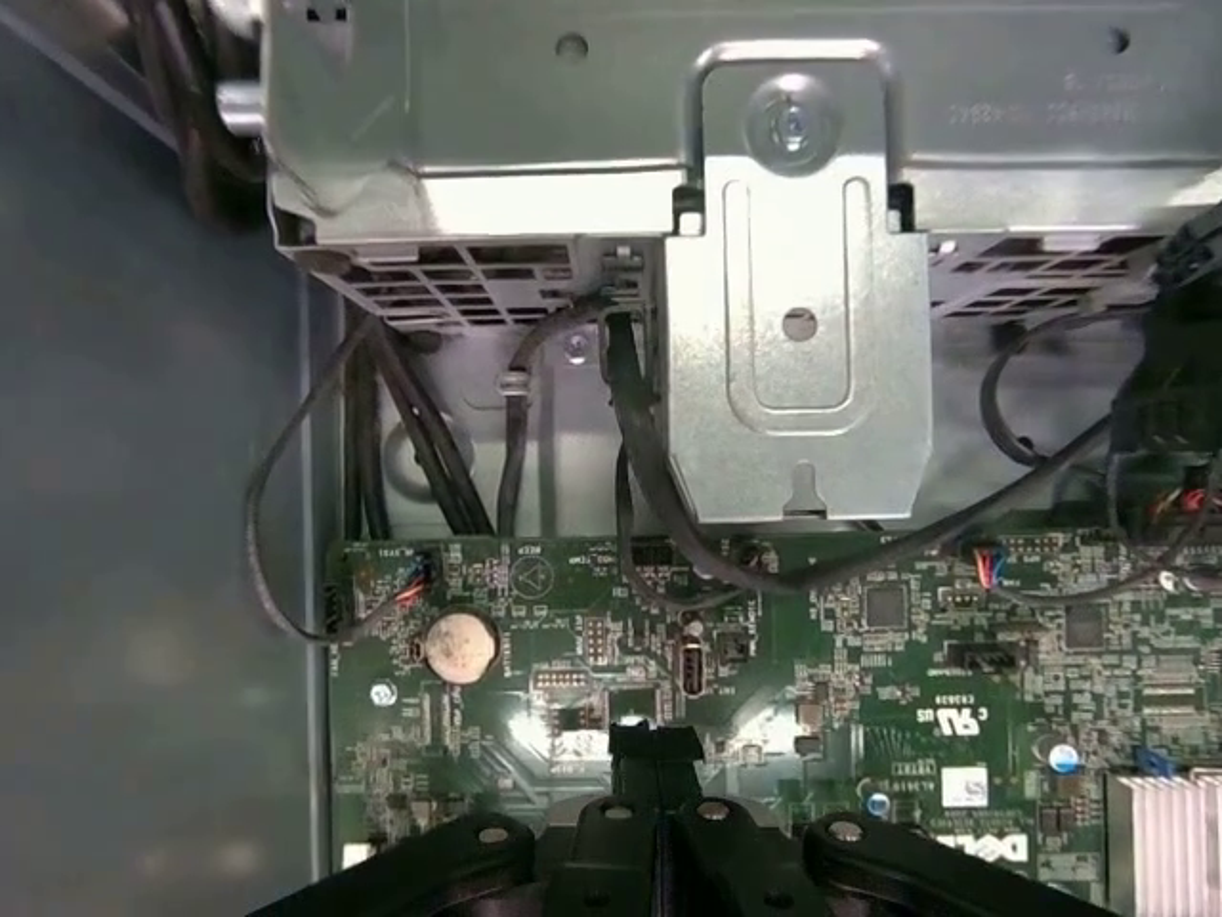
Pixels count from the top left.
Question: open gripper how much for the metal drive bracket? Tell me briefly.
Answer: Probably around 1.9 in.

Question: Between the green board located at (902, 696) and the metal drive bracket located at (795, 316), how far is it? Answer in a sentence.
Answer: I get 5.4 in.

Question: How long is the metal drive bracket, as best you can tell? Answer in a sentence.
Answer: I'd say 3.5 in.

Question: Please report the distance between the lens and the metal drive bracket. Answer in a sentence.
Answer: It's 5.5 in away.

